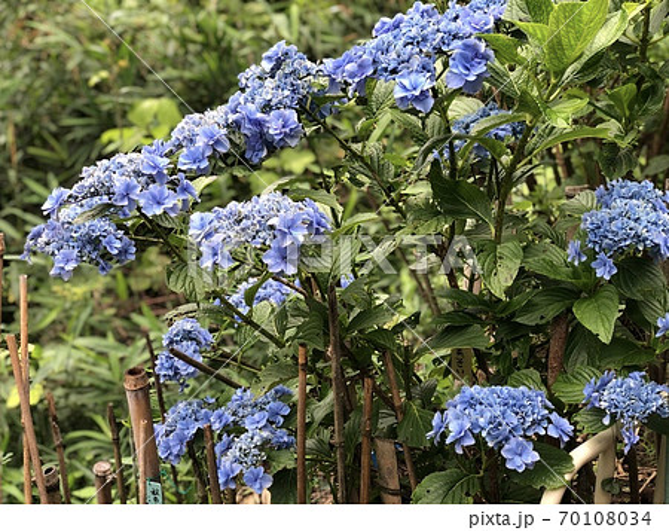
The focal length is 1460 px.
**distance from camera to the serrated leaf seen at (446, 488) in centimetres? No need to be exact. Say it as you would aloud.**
One hundred ninety-three centimetres.

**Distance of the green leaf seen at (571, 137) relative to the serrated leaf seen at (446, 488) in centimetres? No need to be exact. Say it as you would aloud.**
Forty-nine centimetres.

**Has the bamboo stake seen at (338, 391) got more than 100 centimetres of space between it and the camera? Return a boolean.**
True

